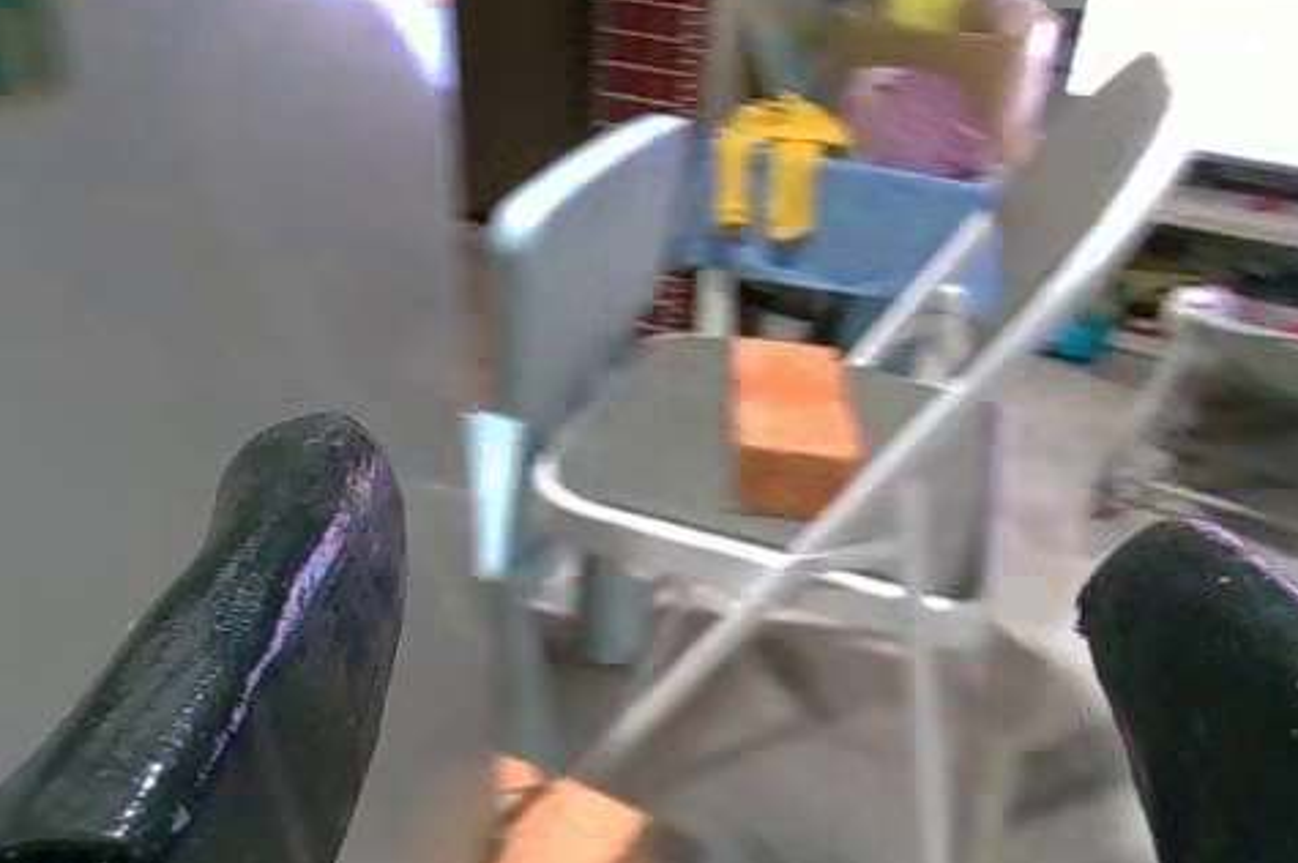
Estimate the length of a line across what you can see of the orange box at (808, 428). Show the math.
True size ≈ 10.0 cm
Opposite edges: (733, 428), (859, 428)
Size in pixels = 859 - 733 = 126 px
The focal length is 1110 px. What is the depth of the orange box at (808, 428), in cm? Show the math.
Depth = focal length * true size / size in pixels = 1110 * 10.0 / 126 = 88.1 cm
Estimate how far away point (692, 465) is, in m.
0.896
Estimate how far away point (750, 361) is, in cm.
93.3
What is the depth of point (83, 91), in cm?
34.6
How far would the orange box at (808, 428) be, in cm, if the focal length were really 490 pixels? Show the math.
Depth = focal length * true size / size in pixels = 490 * 10.0 / 126 = 38.9 cm
